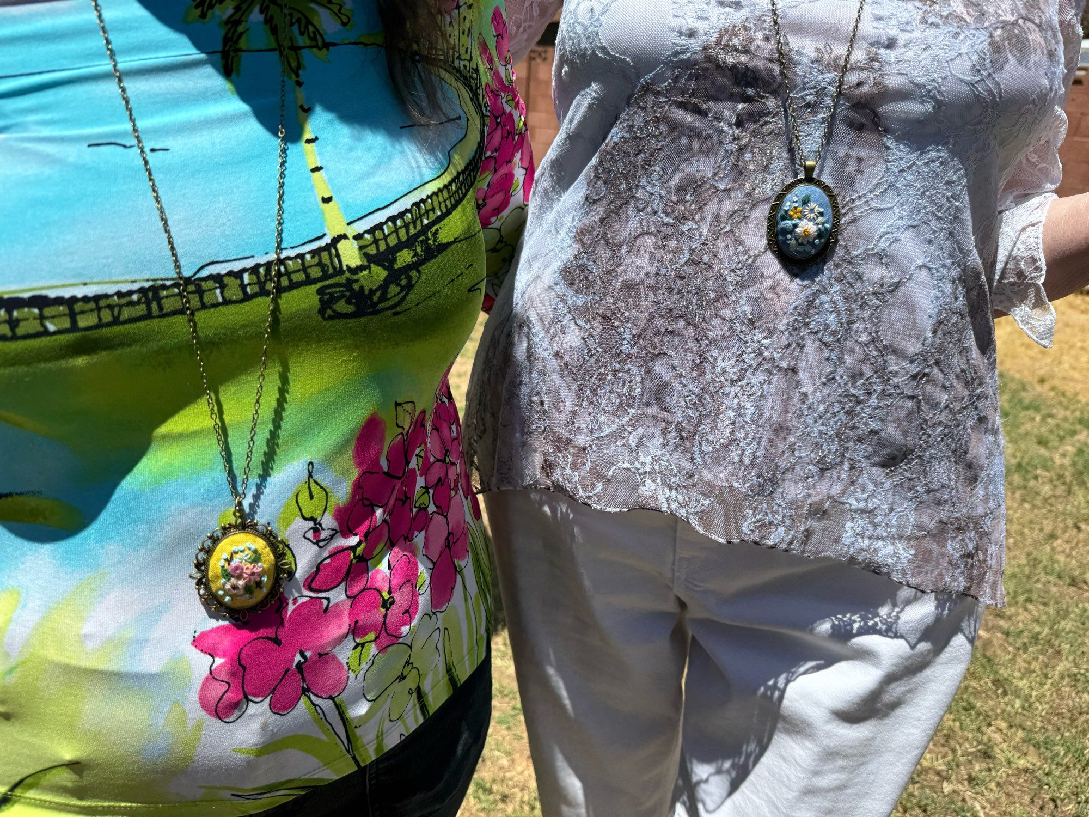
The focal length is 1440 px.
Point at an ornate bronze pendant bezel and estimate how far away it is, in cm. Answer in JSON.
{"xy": [272, 574], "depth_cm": 87.0}
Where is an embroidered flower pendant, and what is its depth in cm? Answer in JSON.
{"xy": [803, 220], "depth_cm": 95.8}
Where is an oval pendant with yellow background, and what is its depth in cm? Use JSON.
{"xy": [242, 568], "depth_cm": 85.1}
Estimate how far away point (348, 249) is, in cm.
88.1
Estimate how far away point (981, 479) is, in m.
1.007
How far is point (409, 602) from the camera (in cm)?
95.7
